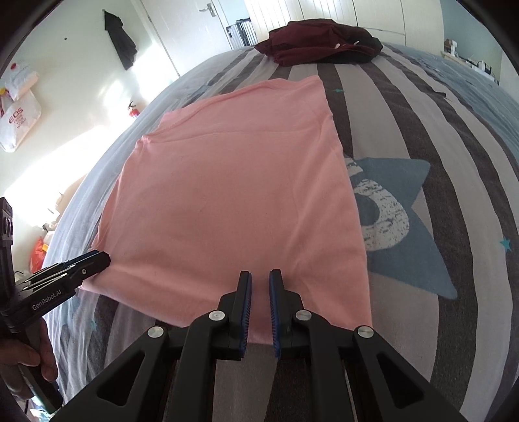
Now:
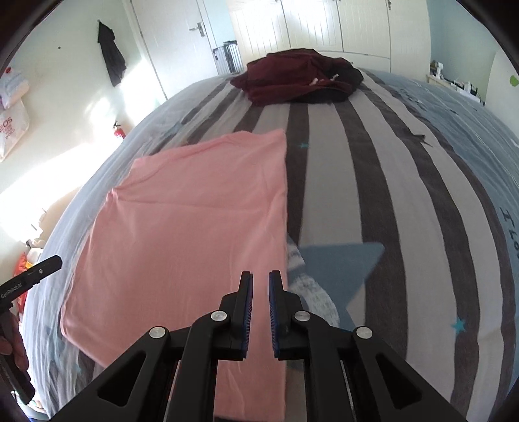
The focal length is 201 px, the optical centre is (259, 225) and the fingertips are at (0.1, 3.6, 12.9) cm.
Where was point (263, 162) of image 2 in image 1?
[306, 97]
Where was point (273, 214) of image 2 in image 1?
[327, 131]
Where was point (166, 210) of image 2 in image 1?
[210, 138]
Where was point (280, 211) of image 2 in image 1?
[333, 129]
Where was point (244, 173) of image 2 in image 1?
[289, 106]
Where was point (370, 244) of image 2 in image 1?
[418, 160]
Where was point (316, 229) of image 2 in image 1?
[366, 148]
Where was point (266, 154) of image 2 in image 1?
[307, 92]
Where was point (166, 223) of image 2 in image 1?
[211, 148]
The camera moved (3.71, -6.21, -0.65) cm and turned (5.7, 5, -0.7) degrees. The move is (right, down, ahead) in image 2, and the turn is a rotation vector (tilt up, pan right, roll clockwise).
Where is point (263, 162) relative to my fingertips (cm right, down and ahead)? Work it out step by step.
In image 1: (306, 97)
Lens distortion: too large to triangulate
Estimated depth: about 24.3 cm
Right of the camera: about 0.5 cm
Down from the camera: about -8.0 cm
From the fingertips = (right, down, depth) - fingertips = (0.5, -8.0, 24.3) - (0.1, 3.6, 12.9) = (0.4, -11.6, 11.4) cm
Between the fingers? no
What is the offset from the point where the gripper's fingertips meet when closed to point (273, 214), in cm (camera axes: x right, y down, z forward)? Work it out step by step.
In image 1: (327, 131)
Lens distortion: too large to triangulate
Estimated depth: about 19.0 cm
Right of the camera = (x - centre x) * depth / focal length = (273 - 259) * 19.0 / 201 = 1.3 cm
Down from the camera = (y - centre y) * depth / focal length = (214 - 225) * 19.0 / 201 = -1.0 cm
From the fingertips = (right, down, depth) - fingertips = (1.3, -1.0, 19.0) - (0.1, 3.6, 12.9) = (1.2, -4.6, 6.1) cm
Between the fingers? no
